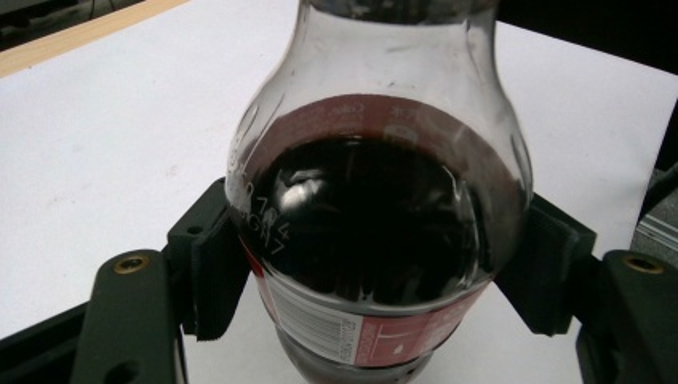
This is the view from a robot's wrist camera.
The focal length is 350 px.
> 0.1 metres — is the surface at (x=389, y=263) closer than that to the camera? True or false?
True
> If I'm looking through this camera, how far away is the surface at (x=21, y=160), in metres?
Somewhere near 0.254 metres.
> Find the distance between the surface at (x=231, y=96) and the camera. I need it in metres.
Somewhere near 0.306 metres.
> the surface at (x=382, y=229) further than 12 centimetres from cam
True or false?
False
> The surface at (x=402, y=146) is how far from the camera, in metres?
Roughly 0.065 metres.
